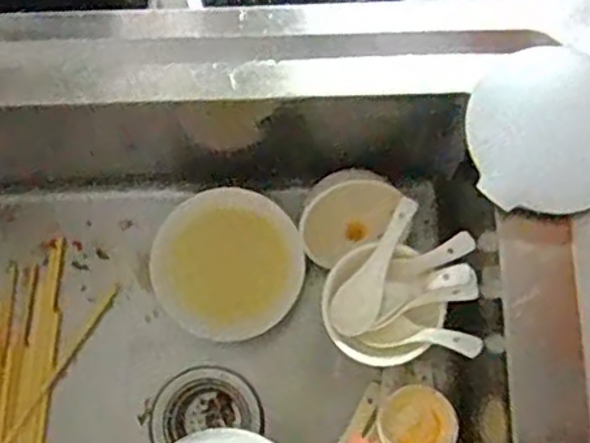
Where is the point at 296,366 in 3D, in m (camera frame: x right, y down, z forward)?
(0.001, 0.150, 0.804)

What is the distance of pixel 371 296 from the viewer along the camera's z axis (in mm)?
709

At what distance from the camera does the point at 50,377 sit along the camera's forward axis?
777mm

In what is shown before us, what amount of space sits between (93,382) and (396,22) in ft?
1.502

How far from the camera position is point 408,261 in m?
0.698

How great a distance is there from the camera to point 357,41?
0.601 metres

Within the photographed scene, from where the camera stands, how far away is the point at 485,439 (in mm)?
703

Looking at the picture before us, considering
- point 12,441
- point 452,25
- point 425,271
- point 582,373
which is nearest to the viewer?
point 582,373

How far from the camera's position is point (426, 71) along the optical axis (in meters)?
0.588

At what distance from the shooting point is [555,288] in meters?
0.552

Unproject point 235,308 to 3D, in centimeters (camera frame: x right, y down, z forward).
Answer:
(-5.9, 8.6, 77.4)

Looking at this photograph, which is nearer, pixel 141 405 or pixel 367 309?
pixel 367 309

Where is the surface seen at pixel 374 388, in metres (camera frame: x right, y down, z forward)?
(0.078, 0.165, 0.768)

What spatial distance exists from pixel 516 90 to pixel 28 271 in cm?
51.7

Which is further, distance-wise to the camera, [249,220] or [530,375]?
[249,220]

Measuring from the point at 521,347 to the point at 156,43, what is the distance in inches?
13.85

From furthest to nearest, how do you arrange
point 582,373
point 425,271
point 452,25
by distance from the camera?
1. point 425,271
2. point 452,25
3. point 582,373

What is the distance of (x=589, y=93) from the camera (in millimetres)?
566

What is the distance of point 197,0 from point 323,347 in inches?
19.16

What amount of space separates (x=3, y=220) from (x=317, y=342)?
346 mm

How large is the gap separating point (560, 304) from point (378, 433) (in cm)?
26.0

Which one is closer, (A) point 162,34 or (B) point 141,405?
(A) point 162,34

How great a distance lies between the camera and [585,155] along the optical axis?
0.556 m
